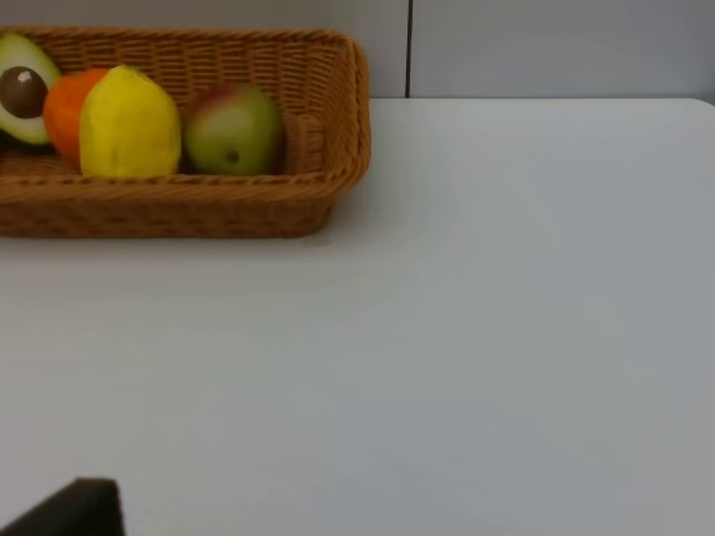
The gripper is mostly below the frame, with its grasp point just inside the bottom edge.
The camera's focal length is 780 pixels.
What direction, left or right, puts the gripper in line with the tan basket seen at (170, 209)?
left
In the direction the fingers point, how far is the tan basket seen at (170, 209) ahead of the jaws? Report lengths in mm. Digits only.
409
